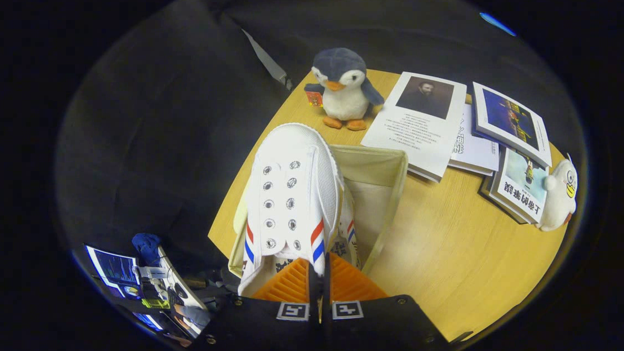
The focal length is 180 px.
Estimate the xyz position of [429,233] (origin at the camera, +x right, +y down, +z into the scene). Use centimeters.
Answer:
(23.1, 13.0, 28.9)

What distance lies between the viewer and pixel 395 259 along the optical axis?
302 mm

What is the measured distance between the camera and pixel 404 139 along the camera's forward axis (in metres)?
0.295

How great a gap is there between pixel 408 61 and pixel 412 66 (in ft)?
0.076

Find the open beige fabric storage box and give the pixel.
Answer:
[387,197]

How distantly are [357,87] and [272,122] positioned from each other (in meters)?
0.362

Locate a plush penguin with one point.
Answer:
(342, 89)

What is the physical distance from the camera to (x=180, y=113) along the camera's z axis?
591 millimetres

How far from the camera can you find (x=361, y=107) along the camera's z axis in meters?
0.361

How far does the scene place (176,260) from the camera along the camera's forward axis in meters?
0.769

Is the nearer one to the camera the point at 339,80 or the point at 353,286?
the point at 353,286

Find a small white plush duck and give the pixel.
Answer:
(559, 195)

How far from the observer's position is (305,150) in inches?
5.49

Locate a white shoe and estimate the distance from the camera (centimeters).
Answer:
(289, 195), 13.1 centimeters

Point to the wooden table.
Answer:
[459,253]

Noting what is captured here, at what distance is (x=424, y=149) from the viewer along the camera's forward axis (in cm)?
26.8

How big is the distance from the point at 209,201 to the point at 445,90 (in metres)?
1.151

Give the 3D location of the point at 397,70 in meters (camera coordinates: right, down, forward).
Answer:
(0.284, -0.420, 0.475)

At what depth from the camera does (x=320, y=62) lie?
10.45 inches

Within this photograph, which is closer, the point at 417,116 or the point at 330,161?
the point at 330,161

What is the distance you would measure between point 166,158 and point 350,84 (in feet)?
2.641

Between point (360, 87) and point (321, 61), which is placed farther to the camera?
point (360, 87)
